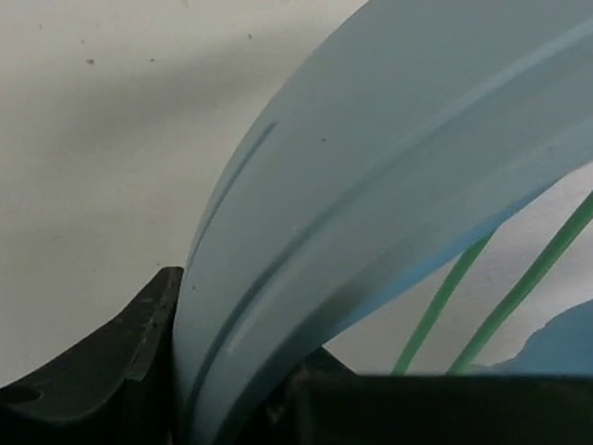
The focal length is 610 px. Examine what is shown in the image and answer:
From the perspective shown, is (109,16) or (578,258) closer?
(109,16)

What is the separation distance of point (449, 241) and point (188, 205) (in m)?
0.240

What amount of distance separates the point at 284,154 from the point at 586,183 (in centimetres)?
27.1

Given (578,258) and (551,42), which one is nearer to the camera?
(551,42)

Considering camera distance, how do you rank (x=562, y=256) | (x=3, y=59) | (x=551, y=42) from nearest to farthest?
(x=551, y=42) < (x=3, y=59) < (x=562, y=256)

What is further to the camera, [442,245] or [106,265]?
[106,265]

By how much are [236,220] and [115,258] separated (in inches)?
8.88

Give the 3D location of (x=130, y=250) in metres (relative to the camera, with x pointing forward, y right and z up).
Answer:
(0.294, -0.083, -0.013)

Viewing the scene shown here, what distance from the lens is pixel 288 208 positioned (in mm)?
75

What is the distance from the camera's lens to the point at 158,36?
277 mm

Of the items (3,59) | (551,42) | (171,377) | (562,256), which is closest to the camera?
(551,42)

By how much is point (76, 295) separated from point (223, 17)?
15.4 cm

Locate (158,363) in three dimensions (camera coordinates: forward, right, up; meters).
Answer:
(0.091, -0.021, -0.021)

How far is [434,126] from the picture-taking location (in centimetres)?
6.3

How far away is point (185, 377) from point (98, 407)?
0.027 m

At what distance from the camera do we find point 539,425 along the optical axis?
34mm

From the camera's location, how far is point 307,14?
283 mm

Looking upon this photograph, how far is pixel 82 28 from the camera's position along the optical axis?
0.273 m

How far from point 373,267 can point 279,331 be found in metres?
0.014

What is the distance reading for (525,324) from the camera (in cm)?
32.2

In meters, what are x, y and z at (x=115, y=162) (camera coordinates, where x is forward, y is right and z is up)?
(0.285, -0.089, 0.030)

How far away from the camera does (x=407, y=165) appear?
6.4 cm

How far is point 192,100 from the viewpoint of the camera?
0.933 ft
